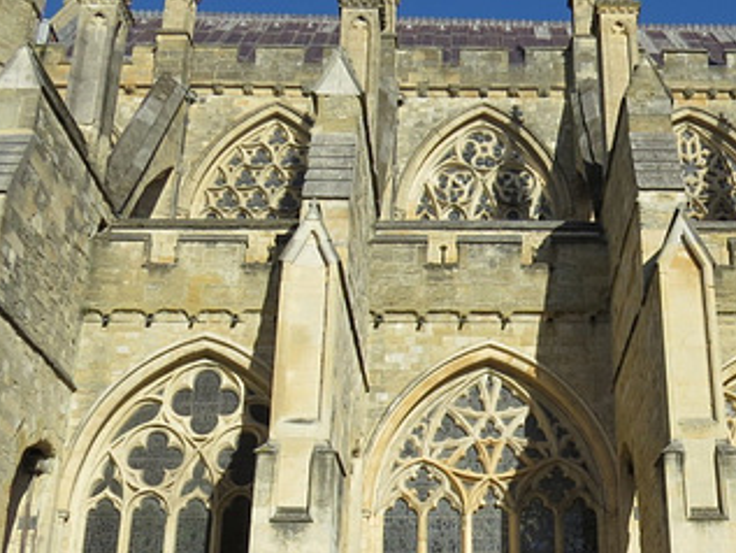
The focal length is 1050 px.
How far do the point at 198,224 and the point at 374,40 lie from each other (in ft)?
16.0

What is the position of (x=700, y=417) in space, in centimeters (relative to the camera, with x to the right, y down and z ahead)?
(321, 135, 979)

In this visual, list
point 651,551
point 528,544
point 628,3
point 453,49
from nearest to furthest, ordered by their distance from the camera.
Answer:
point 651,551, point 528,544, point 628,3, point 453,49

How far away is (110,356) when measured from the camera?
13062mm

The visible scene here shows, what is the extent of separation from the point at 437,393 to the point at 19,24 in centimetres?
1489

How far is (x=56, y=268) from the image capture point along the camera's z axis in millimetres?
12661

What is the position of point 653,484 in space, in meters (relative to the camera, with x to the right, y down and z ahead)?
(2.83, 2.06, 10.05)

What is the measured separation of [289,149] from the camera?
63.6 feet

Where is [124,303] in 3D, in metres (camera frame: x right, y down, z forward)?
(-2.93, 0.35, 13.25)

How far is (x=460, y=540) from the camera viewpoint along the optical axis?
1219 centimetres

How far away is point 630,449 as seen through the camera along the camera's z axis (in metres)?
11.6

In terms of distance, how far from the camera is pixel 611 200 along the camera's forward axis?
1346 cm

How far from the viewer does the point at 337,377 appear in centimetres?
1097

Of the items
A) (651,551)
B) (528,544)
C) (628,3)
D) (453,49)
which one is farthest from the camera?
(453,49)

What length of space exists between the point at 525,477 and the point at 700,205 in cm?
799

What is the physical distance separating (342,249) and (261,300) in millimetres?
1774

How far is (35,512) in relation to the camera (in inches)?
474

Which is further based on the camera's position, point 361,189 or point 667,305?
point 361,189

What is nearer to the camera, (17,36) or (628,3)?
(628,3)

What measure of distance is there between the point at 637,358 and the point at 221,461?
502cm

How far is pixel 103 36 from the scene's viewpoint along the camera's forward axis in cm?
1677

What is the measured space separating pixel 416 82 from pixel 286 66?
7.80 ft
